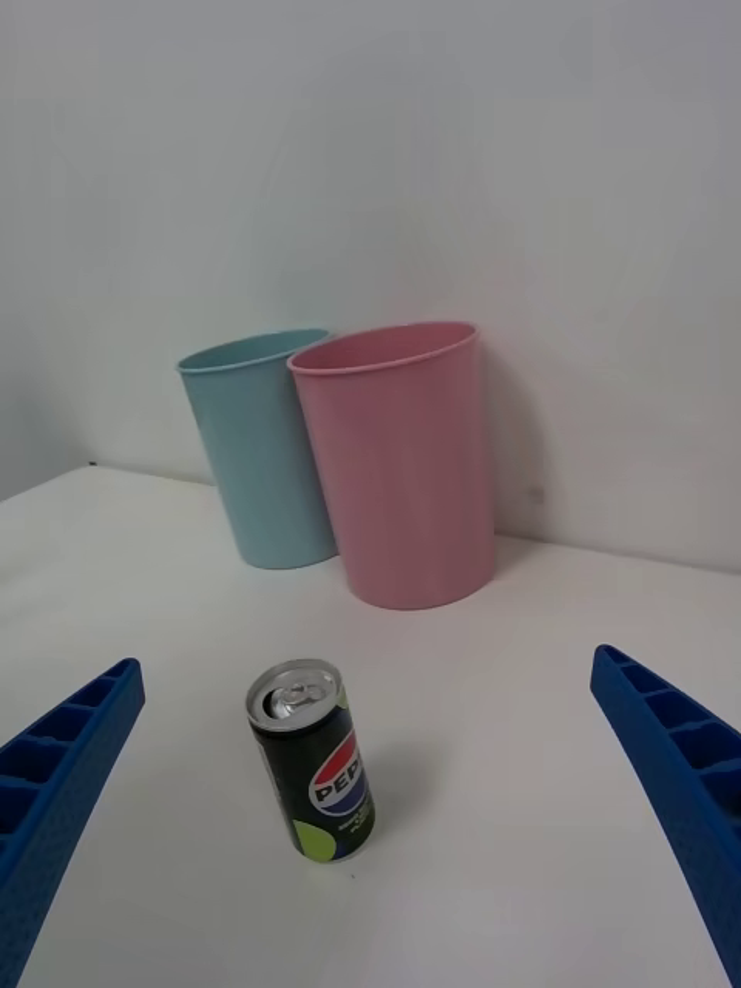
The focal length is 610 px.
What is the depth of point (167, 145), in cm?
69.0
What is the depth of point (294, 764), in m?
0.306
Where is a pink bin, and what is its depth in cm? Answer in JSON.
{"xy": [405, 459], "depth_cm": 47.8}
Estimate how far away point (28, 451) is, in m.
1.310
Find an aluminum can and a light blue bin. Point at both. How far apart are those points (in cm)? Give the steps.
Aluminum can: pixel (315, 757), depth ≈ 30.6 cm
Light blue bin: pixel (264, 446), depth ≈ 58.3 cm
Gap across the image ≈ 19.4 cm
Depth gap = 58.3 - 30.6 = 27.7 cm
Straight-line distance = √(gap across the image² + depth gap²) = √(19.4² + 27.7²) = 33.8 cm
